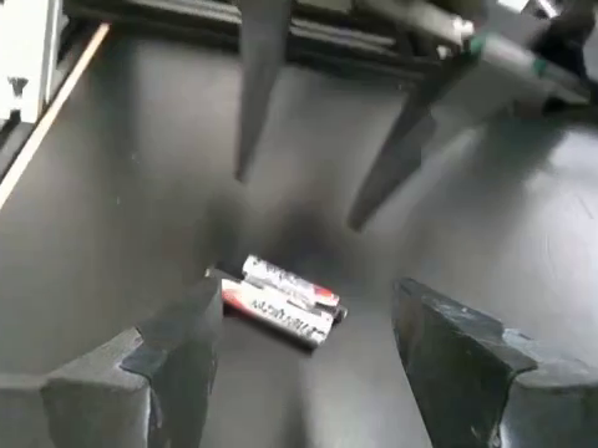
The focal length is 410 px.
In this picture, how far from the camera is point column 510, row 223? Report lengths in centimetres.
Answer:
24.2
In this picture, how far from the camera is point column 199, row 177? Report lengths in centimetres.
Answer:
20.9
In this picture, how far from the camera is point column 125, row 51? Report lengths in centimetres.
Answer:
27.1
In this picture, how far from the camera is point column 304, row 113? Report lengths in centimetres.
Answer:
27.0
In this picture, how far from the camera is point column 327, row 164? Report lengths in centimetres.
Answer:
23.8
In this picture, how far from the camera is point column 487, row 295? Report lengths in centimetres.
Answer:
20.0
